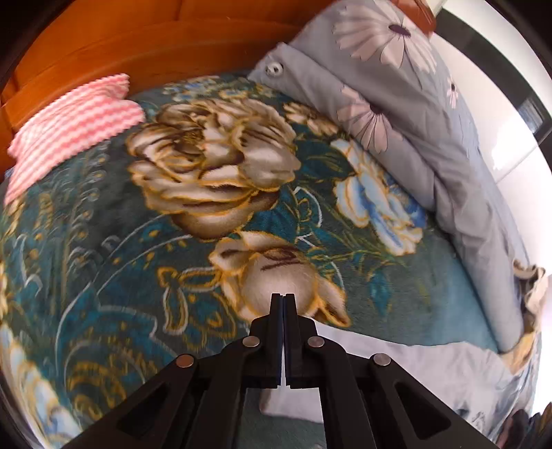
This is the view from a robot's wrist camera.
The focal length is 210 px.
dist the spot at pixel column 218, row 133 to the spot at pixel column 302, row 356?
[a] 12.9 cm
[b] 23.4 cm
b
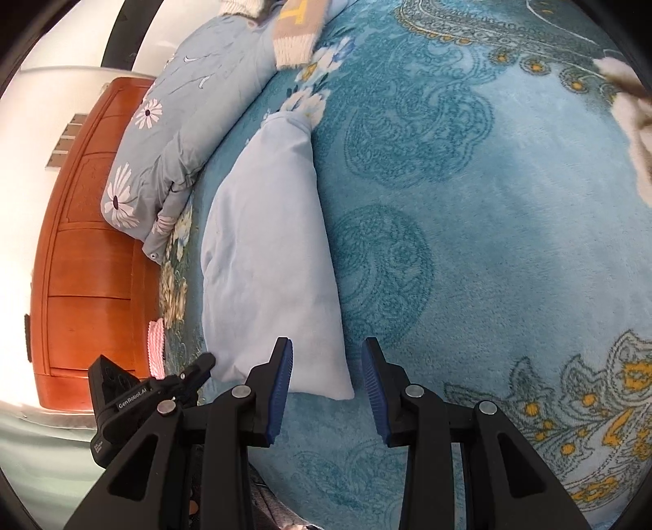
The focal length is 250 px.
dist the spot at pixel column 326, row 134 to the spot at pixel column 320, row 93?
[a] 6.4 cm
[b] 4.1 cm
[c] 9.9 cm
a
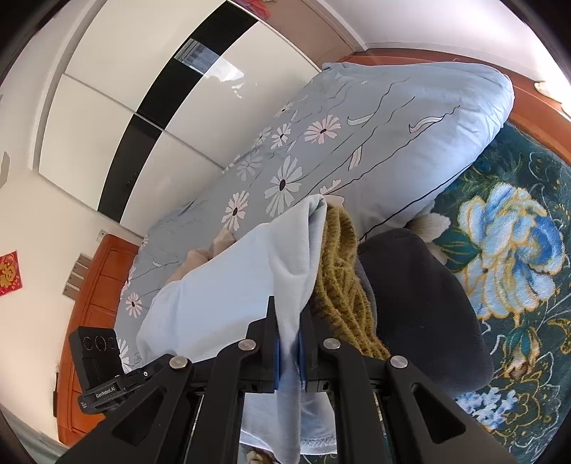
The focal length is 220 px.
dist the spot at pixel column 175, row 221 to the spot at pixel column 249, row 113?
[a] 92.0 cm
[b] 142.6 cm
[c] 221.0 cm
a
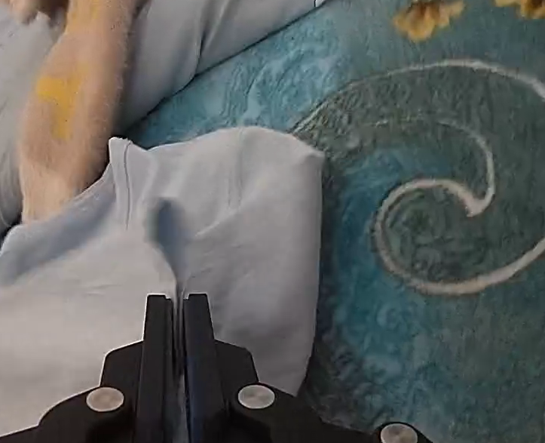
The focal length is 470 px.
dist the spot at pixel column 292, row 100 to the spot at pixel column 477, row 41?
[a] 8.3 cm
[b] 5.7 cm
a
